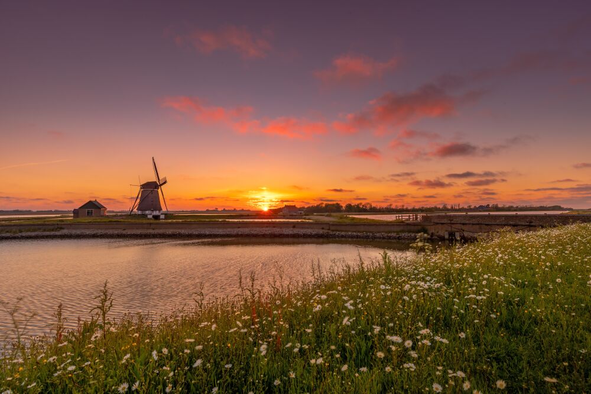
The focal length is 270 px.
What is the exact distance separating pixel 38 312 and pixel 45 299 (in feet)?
8.33

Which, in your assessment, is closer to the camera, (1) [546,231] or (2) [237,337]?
(2) [237,337]

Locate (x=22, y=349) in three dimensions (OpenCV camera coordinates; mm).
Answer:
(-5744, 3210, 5707)

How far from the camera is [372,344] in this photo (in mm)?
5121

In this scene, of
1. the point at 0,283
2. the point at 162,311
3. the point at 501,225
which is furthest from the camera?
the point at 501,225

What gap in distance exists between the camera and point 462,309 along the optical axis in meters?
5.84

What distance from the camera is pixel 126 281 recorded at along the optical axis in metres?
18.6

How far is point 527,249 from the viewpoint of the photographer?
37.3ft

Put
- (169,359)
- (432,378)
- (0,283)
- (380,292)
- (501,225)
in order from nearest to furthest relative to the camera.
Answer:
1. (432,378)
2. (169,359)
3. (380,292)
4. (0,283)
5. (501,225)

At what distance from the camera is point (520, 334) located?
5.25 meters

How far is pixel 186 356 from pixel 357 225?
52256mm

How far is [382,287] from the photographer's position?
22.5 ft

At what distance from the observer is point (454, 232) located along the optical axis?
4934cm

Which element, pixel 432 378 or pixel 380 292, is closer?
pixel 432 378

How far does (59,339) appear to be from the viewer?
5777 mm

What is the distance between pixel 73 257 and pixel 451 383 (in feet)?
123

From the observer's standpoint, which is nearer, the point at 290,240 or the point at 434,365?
the point at 434,365

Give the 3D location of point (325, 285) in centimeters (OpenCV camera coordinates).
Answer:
(116, 344, 1056)

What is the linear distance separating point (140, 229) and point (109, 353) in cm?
6061

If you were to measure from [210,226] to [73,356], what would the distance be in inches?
2211

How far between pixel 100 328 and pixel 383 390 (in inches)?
223

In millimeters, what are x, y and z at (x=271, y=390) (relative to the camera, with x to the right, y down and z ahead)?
(-364, 2936, 4133)

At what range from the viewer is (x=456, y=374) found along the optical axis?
3385 mm
